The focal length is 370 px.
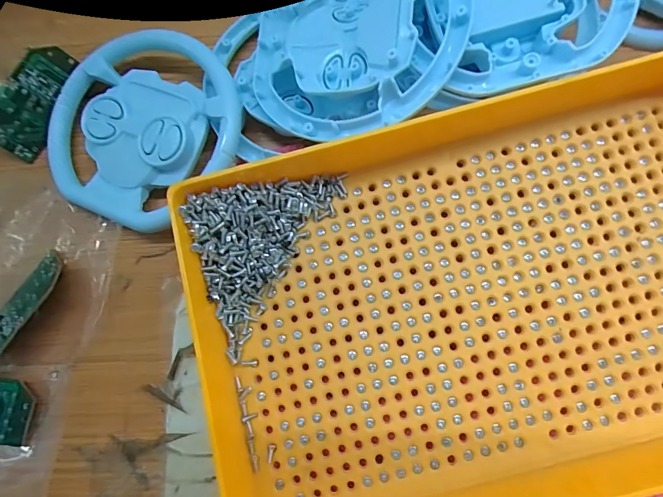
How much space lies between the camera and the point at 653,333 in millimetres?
154

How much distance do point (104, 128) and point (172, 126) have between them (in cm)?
3.7

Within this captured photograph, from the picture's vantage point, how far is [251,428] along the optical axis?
156 millimetres

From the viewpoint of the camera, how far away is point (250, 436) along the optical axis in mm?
155

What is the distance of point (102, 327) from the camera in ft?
0.611

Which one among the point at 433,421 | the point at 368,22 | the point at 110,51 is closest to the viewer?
the point at 433,421

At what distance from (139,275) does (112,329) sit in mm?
29

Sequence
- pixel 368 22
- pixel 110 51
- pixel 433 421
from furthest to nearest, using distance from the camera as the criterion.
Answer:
pixel 110 51 > pixel 368 22 > pixel 433 421

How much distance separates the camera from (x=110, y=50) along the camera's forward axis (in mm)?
200

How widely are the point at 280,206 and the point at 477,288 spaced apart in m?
0.092

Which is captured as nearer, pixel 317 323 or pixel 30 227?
pixel 317 323

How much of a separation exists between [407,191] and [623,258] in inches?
3.76

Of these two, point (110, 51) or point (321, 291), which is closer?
point (321, 291)

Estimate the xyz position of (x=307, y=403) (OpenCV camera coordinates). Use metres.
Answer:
(-0.010, 0.066, 0.159)

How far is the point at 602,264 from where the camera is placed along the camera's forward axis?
15.9cm

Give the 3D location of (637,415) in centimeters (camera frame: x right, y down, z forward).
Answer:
(12.3, 6.7, 15.0)

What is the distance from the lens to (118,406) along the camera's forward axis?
7.08 inches

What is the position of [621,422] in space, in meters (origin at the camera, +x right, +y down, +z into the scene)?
(0.116, 0.070, 0.149)

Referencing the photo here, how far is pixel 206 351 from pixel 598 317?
160 mm

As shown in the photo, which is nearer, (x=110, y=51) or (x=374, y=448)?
(x=374, y=448)

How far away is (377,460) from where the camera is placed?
0.501 ft

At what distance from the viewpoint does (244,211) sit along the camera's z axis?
6.22 inches

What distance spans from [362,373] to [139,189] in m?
0.141
